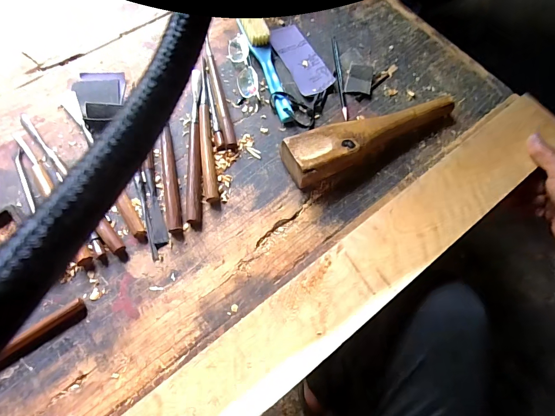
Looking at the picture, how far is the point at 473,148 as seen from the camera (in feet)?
1.428

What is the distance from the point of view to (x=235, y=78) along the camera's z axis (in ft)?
1.731

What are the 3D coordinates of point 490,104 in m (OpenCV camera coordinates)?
(0.344, -0.168, 0.557)

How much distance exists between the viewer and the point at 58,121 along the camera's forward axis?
46.9 cm

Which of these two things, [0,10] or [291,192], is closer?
[291,192]

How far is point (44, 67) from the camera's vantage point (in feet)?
1.640

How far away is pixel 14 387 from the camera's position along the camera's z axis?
1.134 ft

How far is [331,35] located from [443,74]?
20.0 centimetres

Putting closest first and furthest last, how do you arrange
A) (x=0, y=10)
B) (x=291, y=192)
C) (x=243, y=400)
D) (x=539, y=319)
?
(x=243, y=400) < (x=291, y=192) < (x=539, y=319) < (x=0, y=10)

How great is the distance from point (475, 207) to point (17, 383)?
22.16 inches

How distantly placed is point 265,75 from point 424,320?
41.5cm

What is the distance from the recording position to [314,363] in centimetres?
32.9

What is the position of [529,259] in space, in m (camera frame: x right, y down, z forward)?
(0.690, 0.141, 0.948)

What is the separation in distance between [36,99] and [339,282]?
1.696 feet

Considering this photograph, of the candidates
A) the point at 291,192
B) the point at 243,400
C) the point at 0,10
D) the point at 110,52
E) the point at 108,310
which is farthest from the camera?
the point at 0,10

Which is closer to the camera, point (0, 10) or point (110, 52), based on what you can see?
point (110, 52)

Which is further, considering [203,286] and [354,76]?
[354,76]

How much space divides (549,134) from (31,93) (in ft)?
2.431

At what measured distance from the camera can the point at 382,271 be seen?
36.6 centimetres

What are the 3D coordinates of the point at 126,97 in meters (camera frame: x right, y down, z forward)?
(-0.239, -0.173, 0.500)

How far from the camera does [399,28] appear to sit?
607 mm

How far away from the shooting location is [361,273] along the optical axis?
1.195 feet

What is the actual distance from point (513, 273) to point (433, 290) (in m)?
0.734
